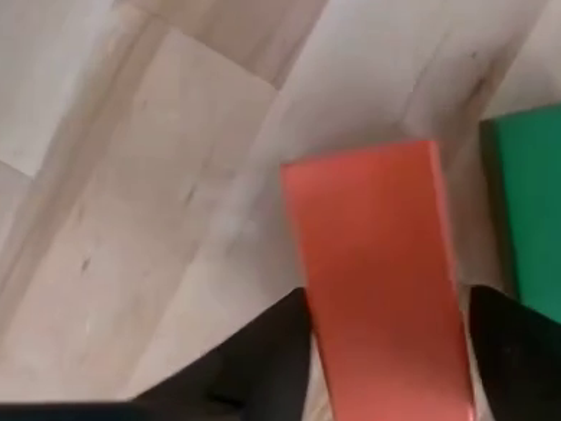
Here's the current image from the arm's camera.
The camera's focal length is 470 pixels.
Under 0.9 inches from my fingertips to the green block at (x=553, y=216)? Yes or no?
No.
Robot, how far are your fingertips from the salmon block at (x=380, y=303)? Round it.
2 centimetres.
